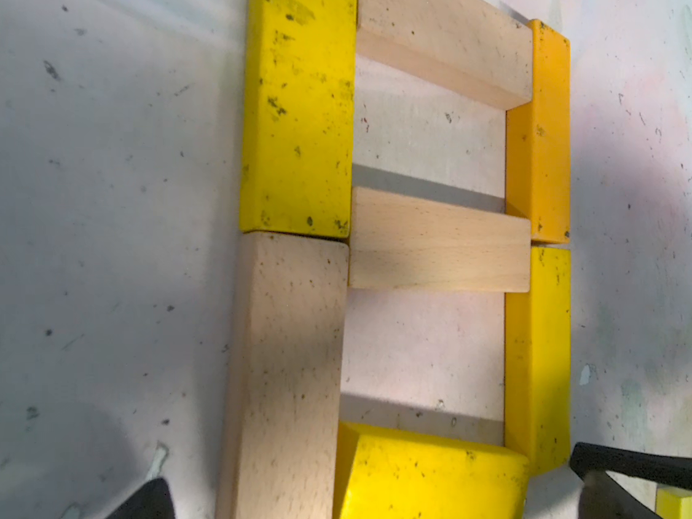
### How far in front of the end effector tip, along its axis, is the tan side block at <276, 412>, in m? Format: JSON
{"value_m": 0.017}

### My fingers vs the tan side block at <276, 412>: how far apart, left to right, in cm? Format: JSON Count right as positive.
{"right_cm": -2.6}

